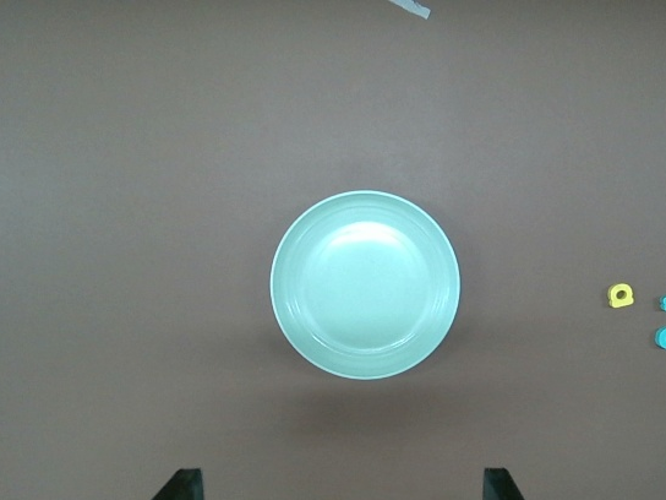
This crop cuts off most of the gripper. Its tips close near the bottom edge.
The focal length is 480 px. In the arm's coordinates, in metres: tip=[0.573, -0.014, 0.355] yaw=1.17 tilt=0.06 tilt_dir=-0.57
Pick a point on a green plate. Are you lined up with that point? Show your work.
Green plate: at (366, 281)
Going straight down, the gripper lands at: (368, 307)
Gap right in the picture ≈ -0.001 m
Gap up in the picture ≈ 0.029 m
Picture right, in the arm's axes = (cos(yaw), sin(yaw)) = (cos(1.17), sin(1.17)) = (0.390, 0.921)
Picture up, in the arm's axes = (-sin(yaw), cos(yaw)) = (-0.921, 0.390)
Move = gap right * picture right + gap up * picture up = -0.001 * (0.390, 0.921) + 0.029 * (-0.921, 0.390) = (-0.027, 0.010) m
New position = tip + move = (0.573, -0.014) + (-0.027, 0.010) = (0.546, -0.004) m
Distance to move = sqrt((-0.027)^2 + 0.010^2) = 0.029 m
Lined up (within 0.02 m)? 0.029 >= 0.02, so no
